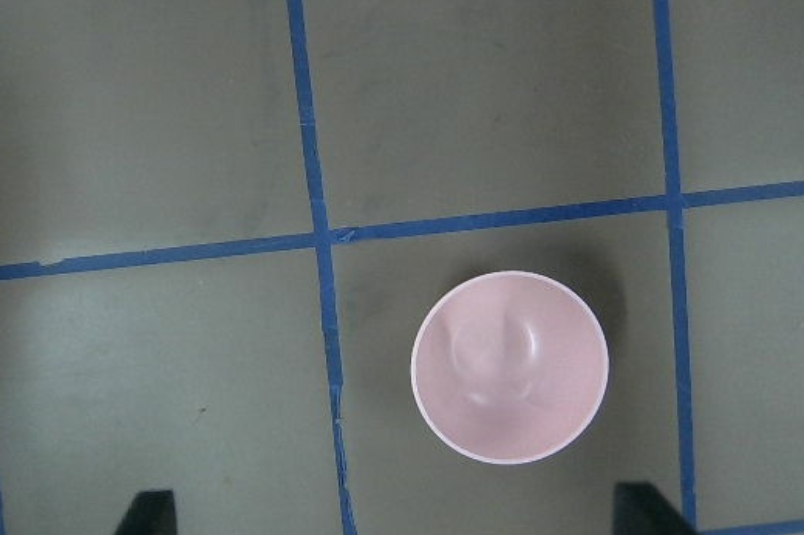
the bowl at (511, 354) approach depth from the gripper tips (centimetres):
32.3
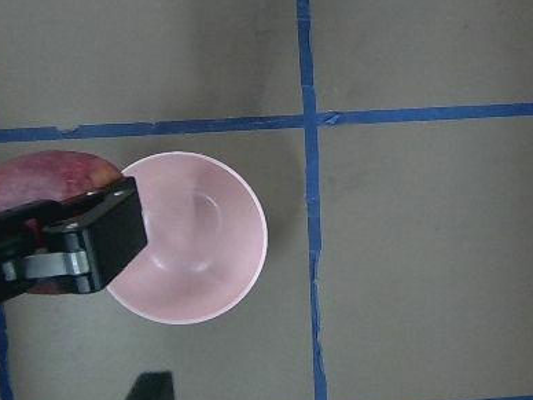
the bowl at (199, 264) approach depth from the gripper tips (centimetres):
33.0
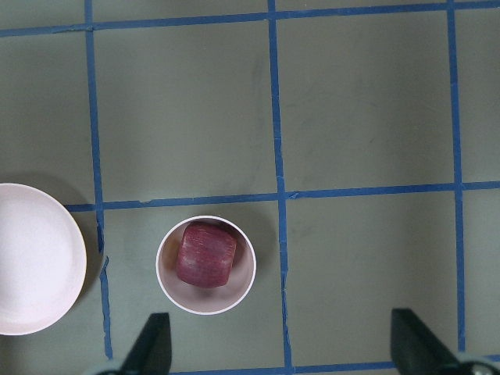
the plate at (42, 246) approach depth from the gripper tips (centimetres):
31.9
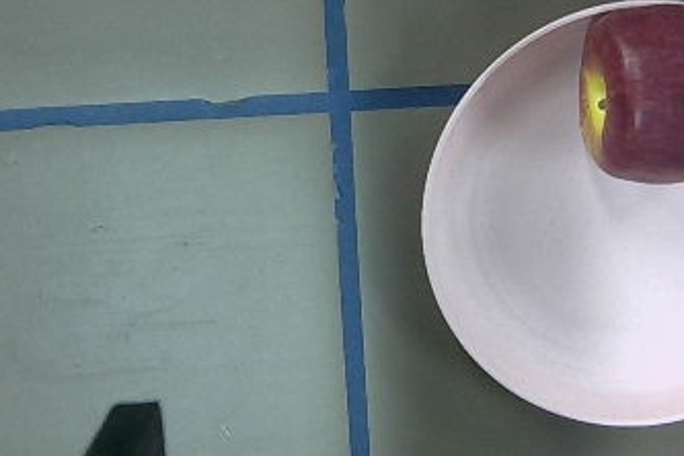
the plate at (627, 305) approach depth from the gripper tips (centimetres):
30.1
